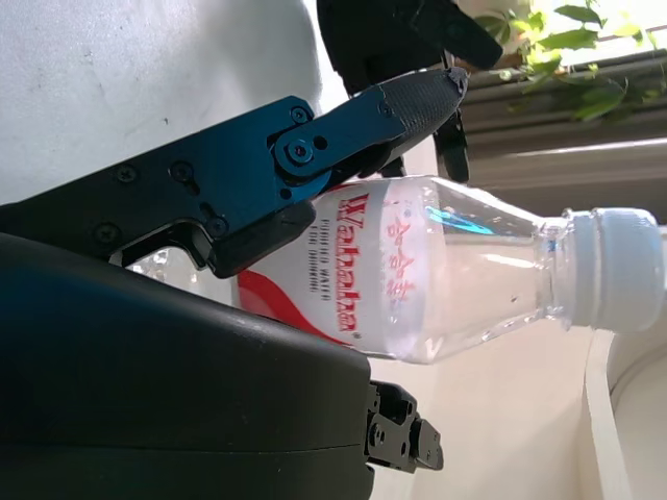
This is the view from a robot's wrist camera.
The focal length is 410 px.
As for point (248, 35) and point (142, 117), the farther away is point (248, 35).
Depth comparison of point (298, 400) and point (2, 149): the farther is point (2, 149).
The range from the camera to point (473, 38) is twenty-four centimetres.
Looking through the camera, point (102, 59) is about fifteen centimetres away.
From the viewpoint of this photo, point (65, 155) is fourteen centimetres away.
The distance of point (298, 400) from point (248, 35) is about twenty-three centimetres.
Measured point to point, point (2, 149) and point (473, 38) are twenty-three centimetres apart.
